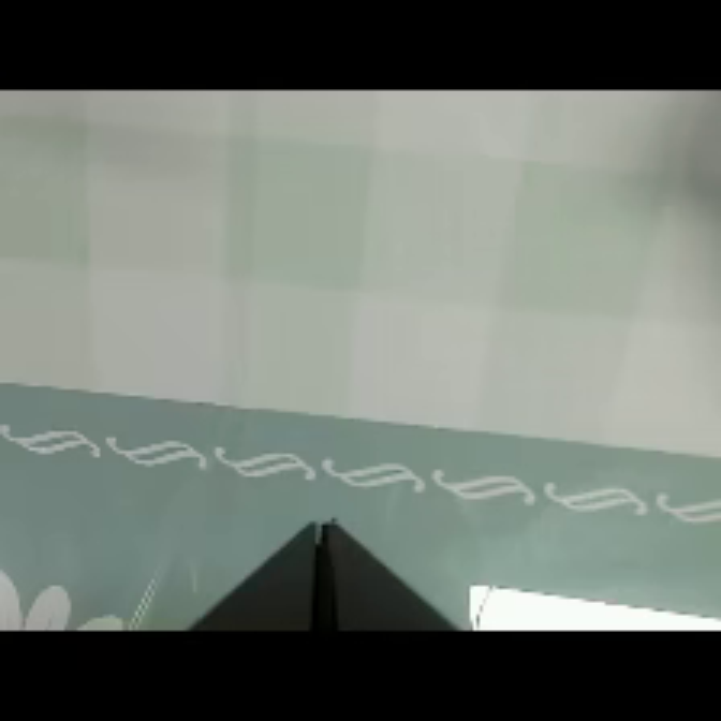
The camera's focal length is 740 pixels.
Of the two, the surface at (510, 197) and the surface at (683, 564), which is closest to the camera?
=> The surface at (510, 197).
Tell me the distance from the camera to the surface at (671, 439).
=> 24.0 centimeters.
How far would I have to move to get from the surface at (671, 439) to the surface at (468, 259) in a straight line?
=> 9.1 centimeters.
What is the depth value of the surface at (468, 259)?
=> 22.2 centimeters.
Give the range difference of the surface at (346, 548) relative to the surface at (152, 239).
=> -5.2 centimeters.
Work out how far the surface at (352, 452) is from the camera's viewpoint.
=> 25.0 centimeters.
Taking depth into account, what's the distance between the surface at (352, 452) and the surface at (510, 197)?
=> 9.5 centimeters.
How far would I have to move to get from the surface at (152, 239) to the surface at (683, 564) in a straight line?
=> 21.1 centimeters.
